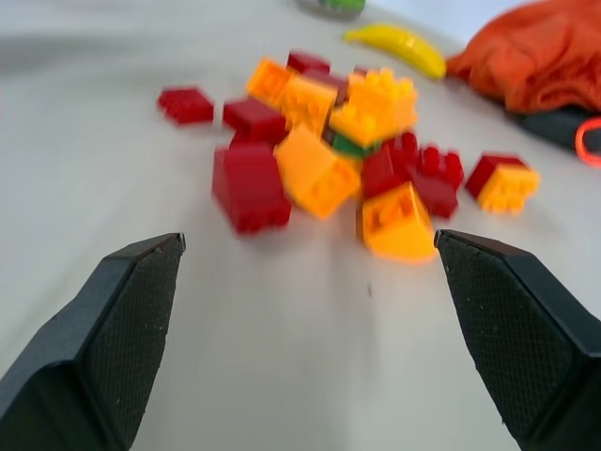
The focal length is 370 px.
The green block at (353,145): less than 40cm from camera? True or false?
True
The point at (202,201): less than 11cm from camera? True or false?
False
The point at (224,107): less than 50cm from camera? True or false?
True
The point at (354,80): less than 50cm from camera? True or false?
True
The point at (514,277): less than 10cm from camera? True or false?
True
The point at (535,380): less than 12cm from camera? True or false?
True
